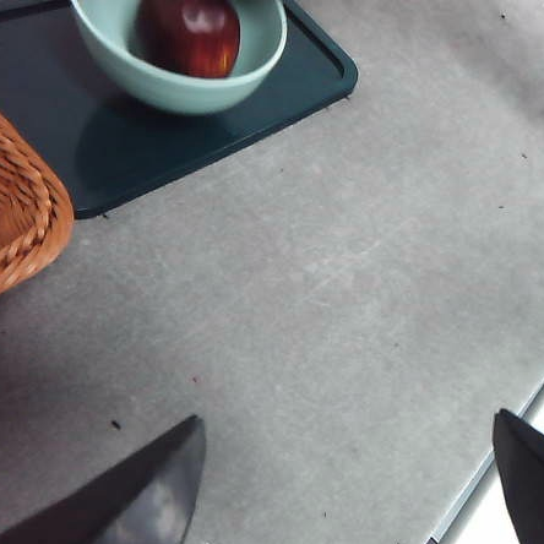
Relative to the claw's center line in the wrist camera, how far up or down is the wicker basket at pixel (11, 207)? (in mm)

19 up

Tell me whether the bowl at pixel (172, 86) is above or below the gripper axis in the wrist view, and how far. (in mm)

71 up

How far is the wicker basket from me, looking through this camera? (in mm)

257

